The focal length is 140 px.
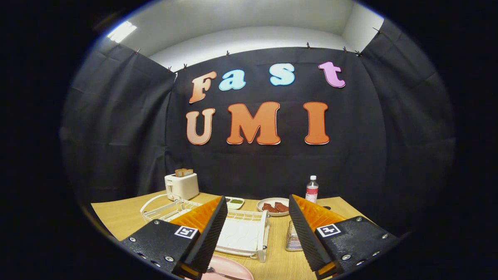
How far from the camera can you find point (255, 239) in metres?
0.312

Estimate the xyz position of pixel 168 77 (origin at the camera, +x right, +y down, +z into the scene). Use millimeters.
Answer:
(-829, -728, 1057)

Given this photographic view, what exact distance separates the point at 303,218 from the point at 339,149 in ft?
2.492

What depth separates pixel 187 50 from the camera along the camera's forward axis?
1.277 m

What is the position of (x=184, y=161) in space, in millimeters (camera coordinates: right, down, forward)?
(-497, 187, 965)

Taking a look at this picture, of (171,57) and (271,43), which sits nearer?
(271,43)

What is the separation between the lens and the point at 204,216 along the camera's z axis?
0.094 meters

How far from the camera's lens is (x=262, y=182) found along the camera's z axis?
2.556 ft

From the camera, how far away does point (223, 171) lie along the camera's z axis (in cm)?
86.1

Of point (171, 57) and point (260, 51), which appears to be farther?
point (171, 57)

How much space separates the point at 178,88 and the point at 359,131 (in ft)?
5.014

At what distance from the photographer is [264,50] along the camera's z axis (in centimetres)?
91.3

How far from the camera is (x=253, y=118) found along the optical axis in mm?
844

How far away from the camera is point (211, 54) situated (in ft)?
3.723

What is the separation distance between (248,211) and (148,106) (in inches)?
44.67

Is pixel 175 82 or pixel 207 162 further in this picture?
pixel 175 82

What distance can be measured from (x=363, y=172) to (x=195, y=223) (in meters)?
0.922

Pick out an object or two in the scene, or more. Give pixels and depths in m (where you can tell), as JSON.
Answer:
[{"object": "small metal wire basket", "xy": [293, 238]}, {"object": "wooden table", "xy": [115, 217]}, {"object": "white toaster", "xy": [182, 185], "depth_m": 0.585}, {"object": "water bottle", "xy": [312, 190]}, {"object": "white wire dish rack", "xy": [242, 232]}, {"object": "metal spoon", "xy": [236, 278]}]
